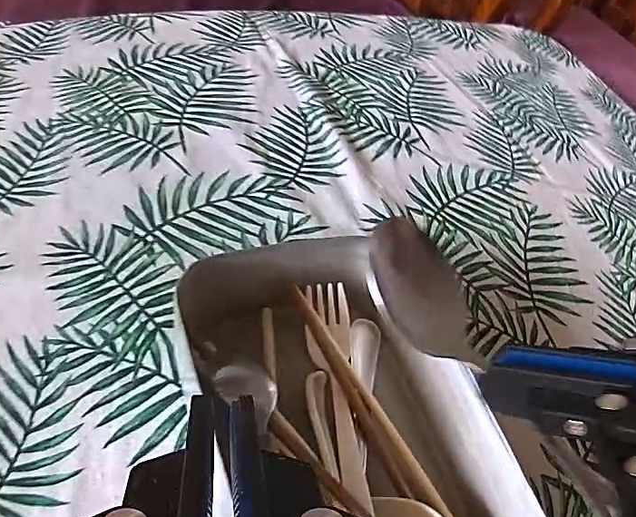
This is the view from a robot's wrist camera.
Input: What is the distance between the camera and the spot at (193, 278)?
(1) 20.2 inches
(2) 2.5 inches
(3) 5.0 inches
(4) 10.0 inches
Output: (4) 10.0 inches
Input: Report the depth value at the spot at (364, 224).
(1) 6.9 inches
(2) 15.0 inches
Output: (2) 15.0 inches
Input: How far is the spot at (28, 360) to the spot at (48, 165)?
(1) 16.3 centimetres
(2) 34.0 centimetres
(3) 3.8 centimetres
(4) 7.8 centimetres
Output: (1) 16.3 centimetres
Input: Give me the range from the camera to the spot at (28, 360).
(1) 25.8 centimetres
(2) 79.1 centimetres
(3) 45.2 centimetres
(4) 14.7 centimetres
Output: (1) 25.8 centimetres
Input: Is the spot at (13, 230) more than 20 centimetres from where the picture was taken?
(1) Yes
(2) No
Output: (1) Yes
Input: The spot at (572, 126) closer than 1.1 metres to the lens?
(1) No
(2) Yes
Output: (2) Yes
